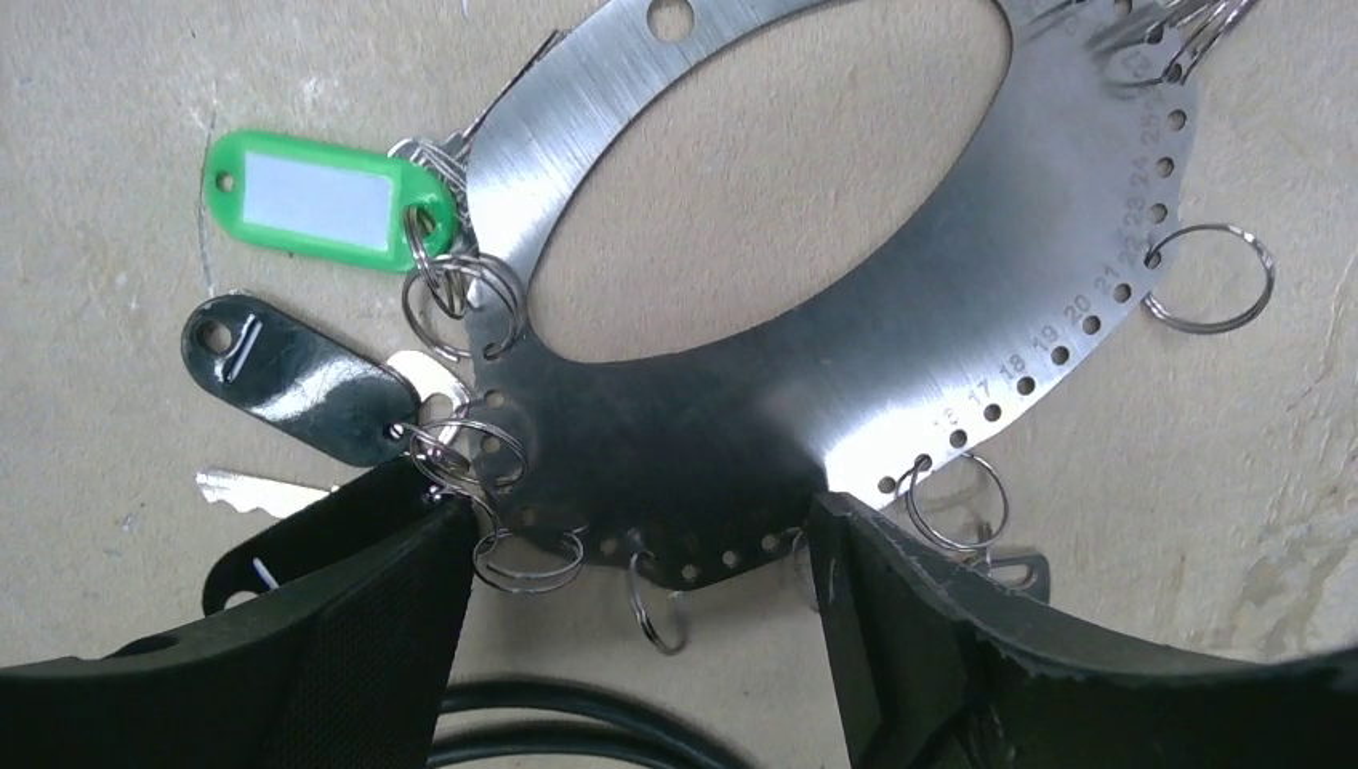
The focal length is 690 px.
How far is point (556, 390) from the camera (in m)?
0.15
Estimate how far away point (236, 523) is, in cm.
14.7
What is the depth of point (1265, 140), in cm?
14.9
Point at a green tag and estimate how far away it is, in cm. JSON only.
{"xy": [313, 199], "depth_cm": 12.9}
